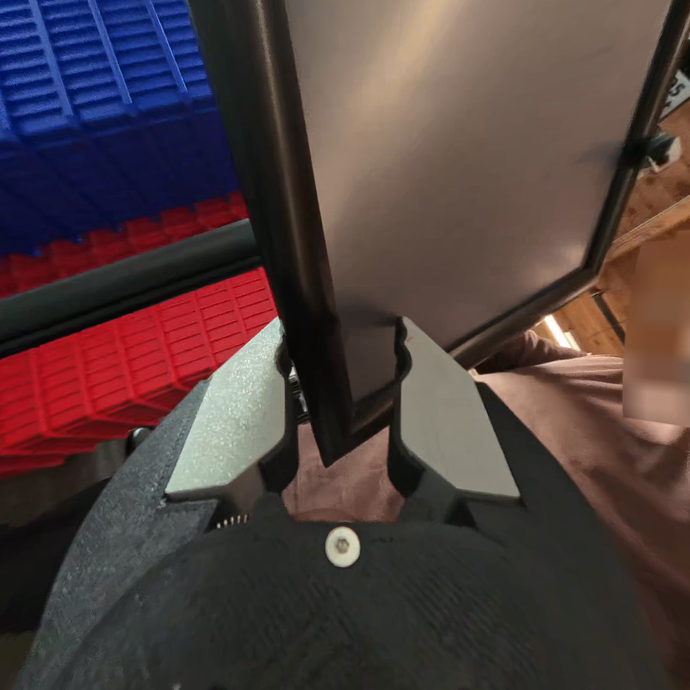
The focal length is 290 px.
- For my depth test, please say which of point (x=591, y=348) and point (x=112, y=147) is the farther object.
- point (x=591, y=348)
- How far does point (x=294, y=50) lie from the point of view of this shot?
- 7.5 cm
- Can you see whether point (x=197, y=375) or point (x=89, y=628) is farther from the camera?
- point (x=197, y=375)
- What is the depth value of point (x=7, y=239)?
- 61.9 cm
